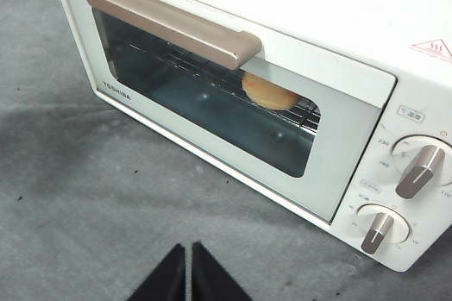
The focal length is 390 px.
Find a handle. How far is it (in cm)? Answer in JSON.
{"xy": [226, 47], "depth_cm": 23.1}
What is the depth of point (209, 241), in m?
0.36
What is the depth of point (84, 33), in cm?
39.3
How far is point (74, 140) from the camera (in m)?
0.45
